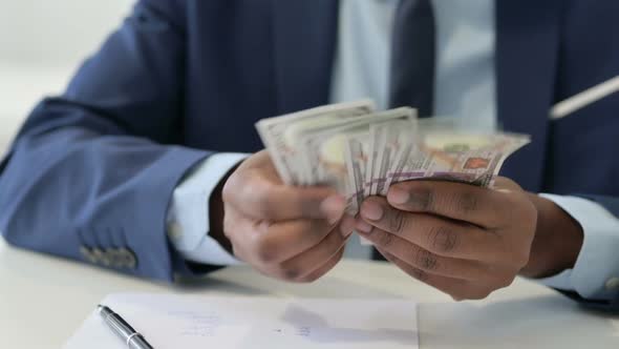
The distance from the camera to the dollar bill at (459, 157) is 61.0 centimetres.
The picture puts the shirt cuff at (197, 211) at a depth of 79.9 centimetres.
